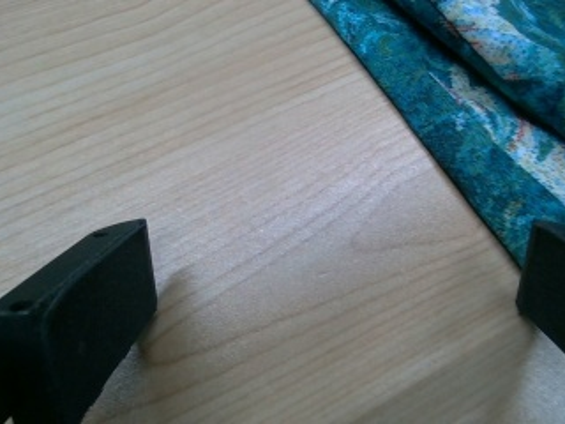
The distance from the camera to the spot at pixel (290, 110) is 126 millimetres.
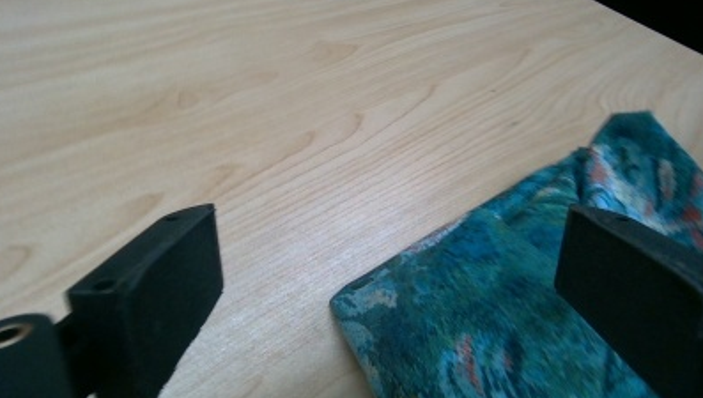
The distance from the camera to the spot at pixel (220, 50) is 251 millimetres.
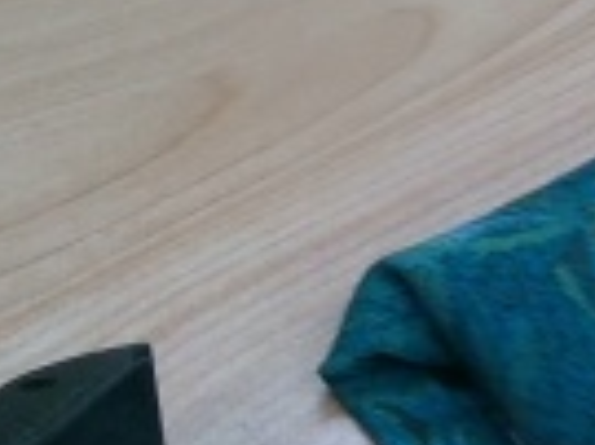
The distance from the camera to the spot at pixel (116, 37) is 191 millimetres.
